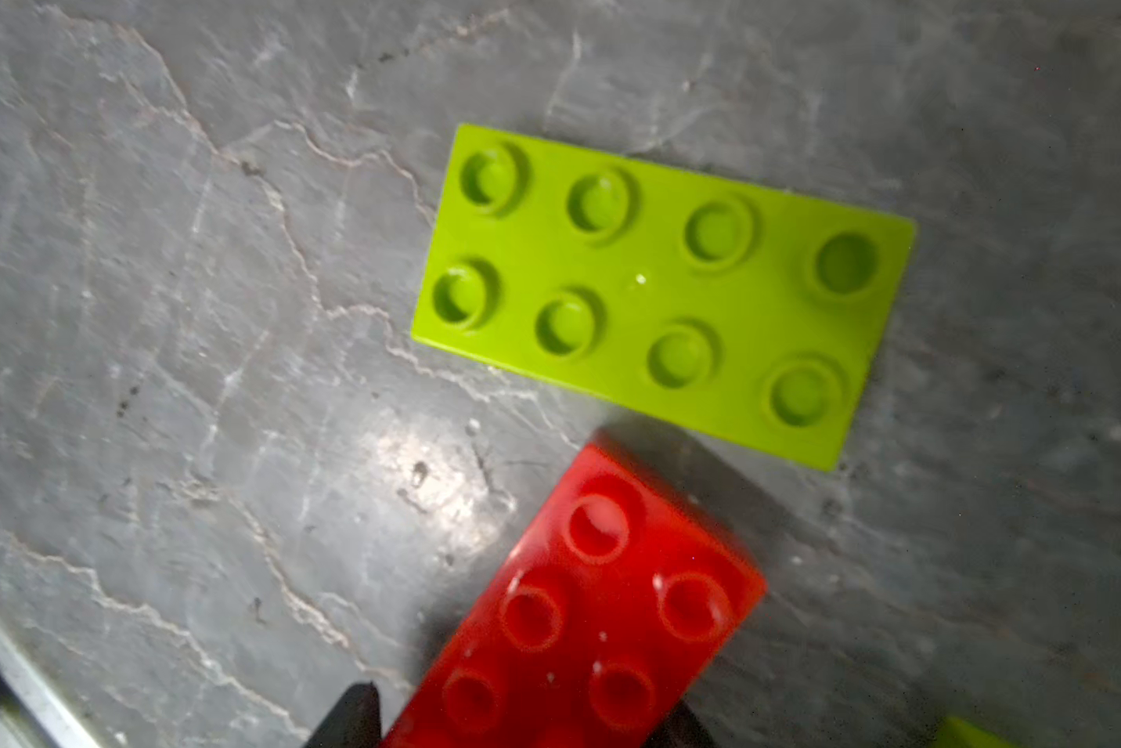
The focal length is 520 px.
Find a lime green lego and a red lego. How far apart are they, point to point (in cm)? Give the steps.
Lime green lego: at (683, 294), depth ≈ 7.1 cm
Red lego: at (626, 587), depth ≈ 7.7 cm
Difference across the image ≈ 4.0 cm
Depth difference = 7.7 − 7.1 = 0.6 cm
Total distance = √(difference across the image² + depth difference²) = √(4.0² + 0.6²) = 4.0 cm
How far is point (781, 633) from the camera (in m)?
0.09
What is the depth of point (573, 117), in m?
0.09
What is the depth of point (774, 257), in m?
0.07
